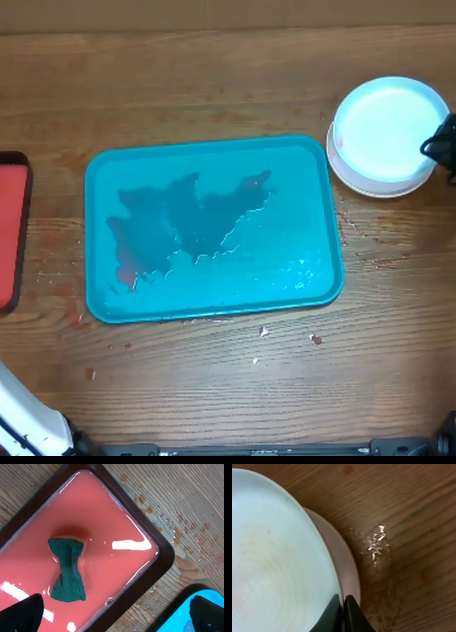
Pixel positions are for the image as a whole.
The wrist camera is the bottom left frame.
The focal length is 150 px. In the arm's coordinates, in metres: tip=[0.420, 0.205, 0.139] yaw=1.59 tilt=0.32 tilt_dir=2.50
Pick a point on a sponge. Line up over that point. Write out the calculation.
Sponge: at (68, 573)
Going straight down, the gripper lands at: (98, 553)
Error right in the picture: about -0.041 m
Error up in the picture: about -0.021 m
Picture right, in the arm's axes = (cos(yaw), sin(yaw)) = (cos(1.59), sin(1.59)) = (-0.019, 1.000)
Picture up, in the arm's axes = (-sin(yaw), cos(yaw)) = (-1.000, -0.019)
Move = error right * picture right + error up * picture up = -0.041 * (-0.019, 1.000) + (-0.021) * (-1.000, -0.019) = (0.022, -0.041) m
Target = tip + move = (0.420, 0.205) + (0.022, -0.041) = (0.442, 0.164) m
Distance to move = sqrt(0.022^2 + (-0.041)^2) = 0.047 m
Lined up before the move (within 0.02 m)? 0.047 >= 0.02, so no
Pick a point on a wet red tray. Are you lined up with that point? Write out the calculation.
Wet red tray: at (107, 510)
Going straight down, the gripper lands at: (98, 553)
Error right in the picture: about 0.015 m
Error up in the picture: about 0.062 m
Picture right, in the arm's axes = (cos(yaw), sin(yaw)) = (cos(1.59), sin(1.59)) = (-0.019, 1.000)
Picture up, in the arm's axes = (-sin(yaw), cos(yaw)) = (-1.000, -0.019)
Move = error right * picture right + error up * picture up = 0.015 * (-0.019, 1.000) + 0.062 * (-1.000, -0.019) = (-0.062, 0.014) m
Target = tip + move = (0.420, 0.205) + (-0.062, 0.014) = (0.358, 0.219) m
Distance to move = sqrt((-0.062)^2 + 0.014^2) = 0.064 m
Lined up (within 0.02 m)? 0.064 >= 0.02, so no
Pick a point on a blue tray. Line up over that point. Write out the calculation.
Blue tray: at (177, 613)
Going straight down, the gripper lands at: (98, 553)
Error right in the picture: about 0.144 m
Error up in the picture: about -0.120 m
Picture right, in the arm's axes = (cos(yaw), sin(yaw)) = (cos(1.59), sin(1.59)) = (-0.019, 1.000)
Picture up, in the arm's axes = (-sin(yaw), cos(yaw)) = (-1.000, -0.019)
Move = error right * picture right + error up * picture up = 0.144 * (-0.019, 1.000) + (-0.120) * (-1.000, -0.019) = (0.117, 0.146) m
Target = tip + move = (0.420, 0.205) + (0.117, 0.146) = (0.537, 0.351) m
Distance to move = sqrt(0.117^2 + 0.146^2) = 0.187 m
Lined up before the move (within 0.02 m)? 0.187 >= 0.02, so no
